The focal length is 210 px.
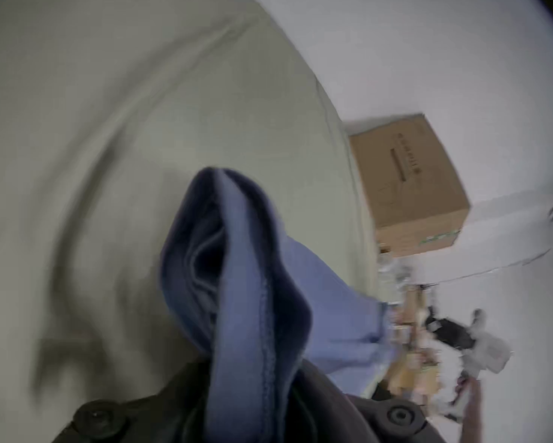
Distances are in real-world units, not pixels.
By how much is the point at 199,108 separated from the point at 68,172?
0.106m

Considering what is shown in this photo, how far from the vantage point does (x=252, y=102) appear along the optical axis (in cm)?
21.3

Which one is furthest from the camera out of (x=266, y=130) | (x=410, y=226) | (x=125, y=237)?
(x=410, y=226)

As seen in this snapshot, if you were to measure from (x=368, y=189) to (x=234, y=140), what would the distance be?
0.980 metres

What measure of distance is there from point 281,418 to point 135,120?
0.155 m

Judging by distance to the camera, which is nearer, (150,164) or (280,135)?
(150,164)

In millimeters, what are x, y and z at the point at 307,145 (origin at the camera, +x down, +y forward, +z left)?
(-125, 339, -53)

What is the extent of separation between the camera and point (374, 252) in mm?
746

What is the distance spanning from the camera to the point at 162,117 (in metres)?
0.108

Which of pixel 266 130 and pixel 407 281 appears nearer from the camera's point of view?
pixel 266 130

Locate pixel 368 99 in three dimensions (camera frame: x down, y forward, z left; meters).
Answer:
(-0.637, 0.951, -0.495)

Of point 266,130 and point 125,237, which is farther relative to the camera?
point 266,130

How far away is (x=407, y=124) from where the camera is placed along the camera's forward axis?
1.004 m

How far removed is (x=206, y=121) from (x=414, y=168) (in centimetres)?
107.4

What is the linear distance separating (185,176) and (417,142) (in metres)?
1.218

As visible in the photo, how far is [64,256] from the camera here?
0.052 meters

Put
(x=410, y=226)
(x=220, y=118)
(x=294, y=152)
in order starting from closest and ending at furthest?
(x=220, y=118) → (x=294, y=152) → (x=410, y=226)

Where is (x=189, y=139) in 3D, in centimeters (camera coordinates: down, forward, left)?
(-5.4, 12.3, 5.4)

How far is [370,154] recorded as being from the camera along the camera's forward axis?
1077 mm

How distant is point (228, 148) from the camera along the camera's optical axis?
0.511 ft

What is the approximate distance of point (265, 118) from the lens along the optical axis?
229 millimetres

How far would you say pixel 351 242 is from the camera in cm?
43.4

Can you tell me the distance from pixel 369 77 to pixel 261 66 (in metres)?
0.855
